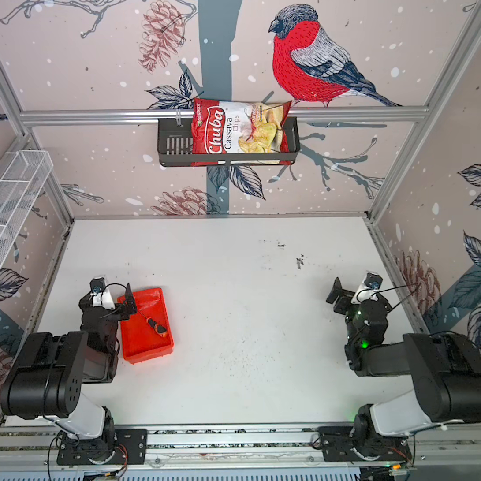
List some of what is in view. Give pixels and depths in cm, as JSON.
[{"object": "orange black screwdriver", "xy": [160, 329], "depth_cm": 90.5}]
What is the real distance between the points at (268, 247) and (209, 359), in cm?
45.0
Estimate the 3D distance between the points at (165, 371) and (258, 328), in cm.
29.0
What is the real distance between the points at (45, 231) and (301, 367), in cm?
94.5
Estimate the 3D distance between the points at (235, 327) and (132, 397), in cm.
33.6
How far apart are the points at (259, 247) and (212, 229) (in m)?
0.224
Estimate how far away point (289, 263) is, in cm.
109.9
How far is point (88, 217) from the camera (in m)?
1.271
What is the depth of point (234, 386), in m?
0.838
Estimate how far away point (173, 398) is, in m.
0.846
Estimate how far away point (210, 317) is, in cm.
96.3
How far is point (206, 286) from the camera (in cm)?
103.4
